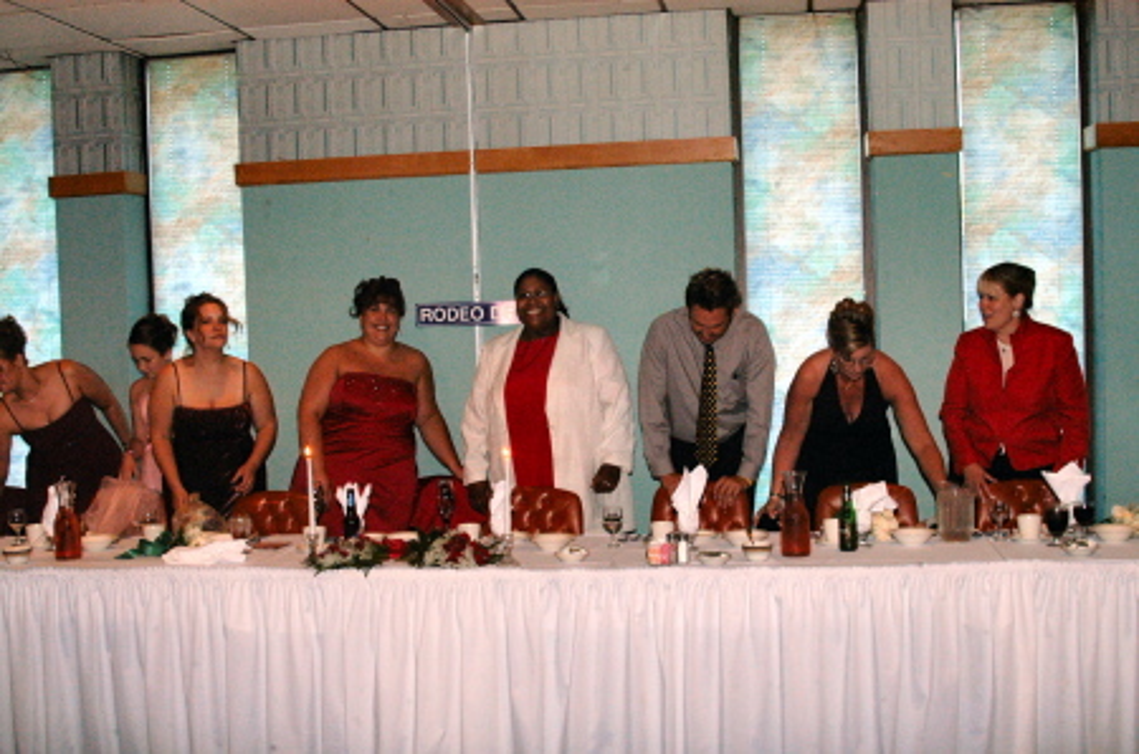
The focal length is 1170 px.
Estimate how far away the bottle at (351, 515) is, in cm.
372.7
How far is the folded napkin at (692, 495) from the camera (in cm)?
356.4
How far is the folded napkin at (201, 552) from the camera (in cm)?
359.6
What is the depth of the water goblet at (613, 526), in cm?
367.0
